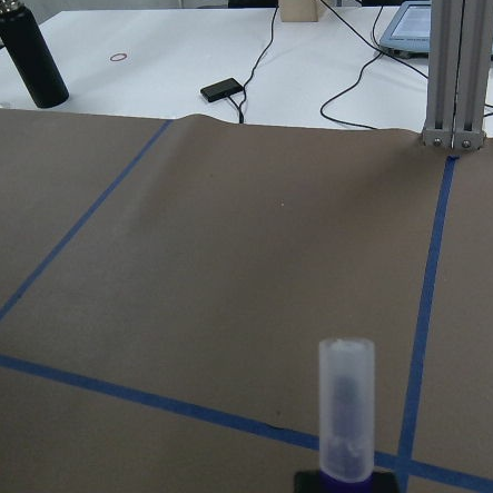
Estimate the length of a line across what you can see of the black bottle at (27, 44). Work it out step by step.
True size: about 7.0 cm
Edge pixels: (9, 54), (42, 37)
Size in pixels = sqrt((42 - 9)^2 + (54 - 37)^2) = 37 px
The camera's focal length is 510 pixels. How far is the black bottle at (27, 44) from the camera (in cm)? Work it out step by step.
Depth = focal length * true size / size in pixels = 510 * 7.0 / 37 = 96.5 cm
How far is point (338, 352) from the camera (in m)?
0.150
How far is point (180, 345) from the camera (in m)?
0.452
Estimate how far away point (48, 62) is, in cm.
101.5
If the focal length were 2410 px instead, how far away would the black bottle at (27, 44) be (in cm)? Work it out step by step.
Depth = focal length * true size / size in pixels = 2410 * 7.0 / 37 = 455.9 cm
